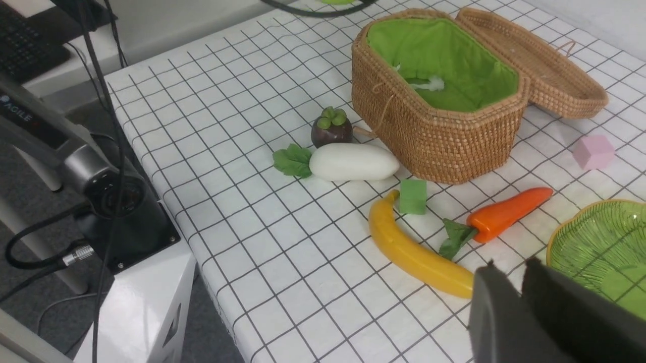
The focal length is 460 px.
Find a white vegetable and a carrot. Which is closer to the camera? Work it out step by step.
White vegetable: pixel (344, 162), depth ≈ 64.3 cm
Carrot: pixel (496, 216), depth ≈ 57.7 cm
Compare the depths: 57.7 < 64.3
Closer: carrot
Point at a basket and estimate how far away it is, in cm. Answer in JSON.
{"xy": [449, 145], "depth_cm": 59.3}
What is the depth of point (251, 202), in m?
0.657
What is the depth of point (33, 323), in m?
1.420
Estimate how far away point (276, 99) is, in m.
0.802
